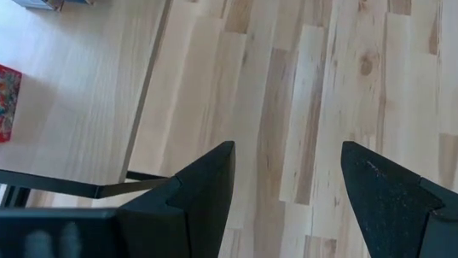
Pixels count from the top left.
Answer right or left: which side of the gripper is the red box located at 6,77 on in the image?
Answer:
Left.
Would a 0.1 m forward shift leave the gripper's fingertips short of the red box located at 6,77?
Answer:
Yep.
